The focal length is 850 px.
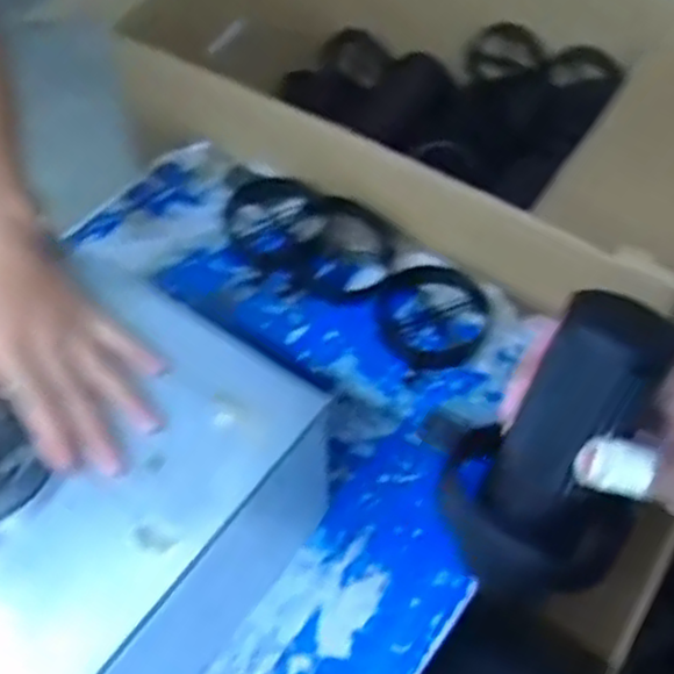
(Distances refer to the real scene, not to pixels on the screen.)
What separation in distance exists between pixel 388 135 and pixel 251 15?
34.5 cm

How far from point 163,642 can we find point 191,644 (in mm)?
20

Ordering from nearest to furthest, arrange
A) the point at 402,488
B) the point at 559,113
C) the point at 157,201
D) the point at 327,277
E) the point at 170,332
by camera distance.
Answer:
1. the point at 170,332
2. the point at 402,488
3. the point at 327,277
4. the point at 157,201
5. the point at 559,113

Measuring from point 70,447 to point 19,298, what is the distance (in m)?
0.10

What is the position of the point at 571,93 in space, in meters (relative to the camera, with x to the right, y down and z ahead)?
(0.299, -0.311, 1.088)

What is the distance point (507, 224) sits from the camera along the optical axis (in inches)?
28.91

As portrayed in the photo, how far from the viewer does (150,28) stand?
5.152 feet

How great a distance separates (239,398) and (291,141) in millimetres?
361

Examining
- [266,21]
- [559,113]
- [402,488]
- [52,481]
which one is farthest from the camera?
[266,21]

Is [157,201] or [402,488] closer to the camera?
[402,488]

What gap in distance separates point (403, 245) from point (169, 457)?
0.39m

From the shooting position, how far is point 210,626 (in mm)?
609

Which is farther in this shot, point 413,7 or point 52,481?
point 413,7

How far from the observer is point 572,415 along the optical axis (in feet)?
1.40

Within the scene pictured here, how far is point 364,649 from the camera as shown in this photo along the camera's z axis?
0.60 m

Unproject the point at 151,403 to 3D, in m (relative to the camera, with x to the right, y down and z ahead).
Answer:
(-0.112, 0.041, 0.519)

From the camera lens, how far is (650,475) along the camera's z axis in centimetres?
37.1

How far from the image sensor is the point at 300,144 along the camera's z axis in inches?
31.70

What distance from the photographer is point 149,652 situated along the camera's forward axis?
0.59m

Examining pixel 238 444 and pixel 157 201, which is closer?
pixel 238 444

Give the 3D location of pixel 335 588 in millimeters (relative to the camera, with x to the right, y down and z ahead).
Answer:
(-1, 185, 620)

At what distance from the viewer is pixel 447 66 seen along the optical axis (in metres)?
1.20

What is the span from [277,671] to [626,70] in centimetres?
85.0
